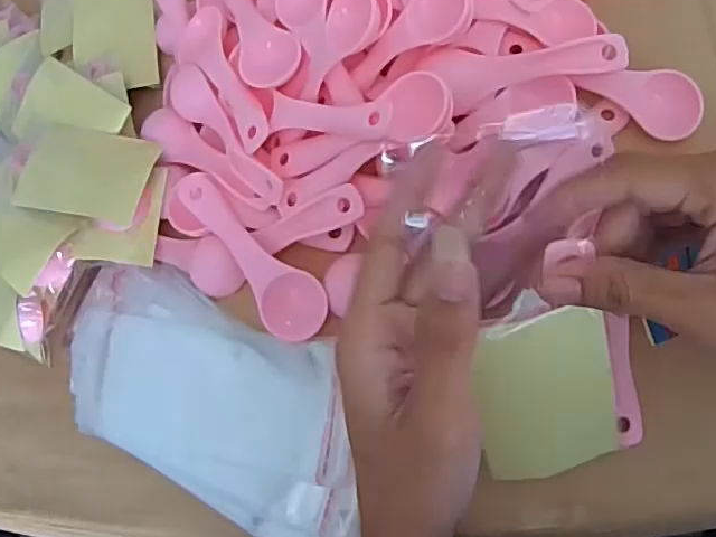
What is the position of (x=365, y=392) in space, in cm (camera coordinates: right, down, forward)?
(0.2, 4.4, 24.1)

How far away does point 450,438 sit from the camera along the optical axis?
0.729 ft

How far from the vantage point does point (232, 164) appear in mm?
381

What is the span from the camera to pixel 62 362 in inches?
16.34

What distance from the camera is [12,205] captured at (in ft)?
1.261

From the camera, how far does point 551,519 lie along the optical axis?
30.3 centimetres

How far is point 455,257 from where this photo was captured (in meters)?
0.214

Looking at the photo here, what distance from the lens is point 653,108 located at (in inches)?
12.68

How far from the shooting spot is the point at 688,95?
31.7cm

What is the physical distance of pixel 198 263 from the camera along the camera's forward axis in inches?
15.24
